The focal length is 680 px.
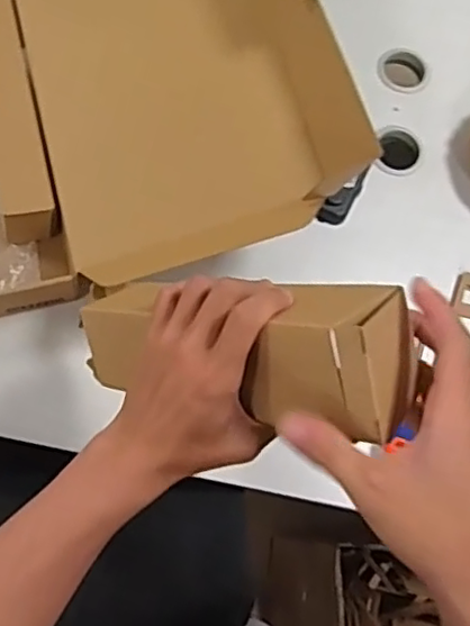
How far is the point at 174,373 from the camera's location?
42.7 cm

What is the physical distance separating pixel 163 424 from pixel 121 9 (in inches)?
21.50

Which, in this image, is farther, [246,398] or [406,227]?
[406,227]

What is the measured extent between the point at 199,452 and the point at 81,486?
0.077 metres

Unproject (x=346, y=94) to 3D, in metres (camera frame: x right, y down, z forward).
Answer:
(0.104, -0.205, 0.647)

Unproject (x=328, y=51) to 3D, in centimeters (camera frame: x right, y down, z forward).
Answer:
(8.9, -25.2, 65.6)

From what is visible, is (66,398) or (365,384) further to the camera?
(66,398)

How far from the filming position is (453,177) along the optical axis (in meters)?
0.862

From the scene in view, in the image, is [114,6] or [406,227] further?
[406,227]

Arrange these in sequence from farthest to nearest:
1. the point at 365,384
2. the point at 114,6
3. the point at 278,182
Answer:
1. the point at 114,6
2. the point at 278,182
3. the point at 365,384

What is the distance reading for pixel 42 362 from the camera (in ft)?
2.443

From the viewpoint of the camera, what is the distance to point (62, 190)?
0.727 metres

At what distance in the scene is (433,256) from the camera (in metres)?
0.853

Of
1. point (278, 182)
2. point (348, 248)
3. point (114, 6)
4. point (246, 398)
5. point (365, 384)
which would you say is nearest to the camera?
point (365, 384)

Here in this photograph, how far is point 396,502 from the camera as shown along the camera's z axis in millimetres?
366

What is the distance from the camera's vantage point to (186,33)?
74.7cm

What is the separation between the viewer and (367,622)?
2.993 ft

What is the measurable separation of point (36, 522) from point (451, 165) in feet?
2.195

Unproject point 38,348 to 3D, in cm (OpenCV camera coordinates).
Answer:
(-21.8, 3.9, 74.3)

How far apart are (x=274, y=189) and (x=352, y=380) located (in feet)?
1.126

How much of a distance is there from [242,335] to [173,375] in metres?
0.051

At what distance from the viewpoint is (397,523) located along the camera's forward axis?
364 mm

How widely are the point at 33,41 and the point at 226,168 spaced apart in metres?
0.282
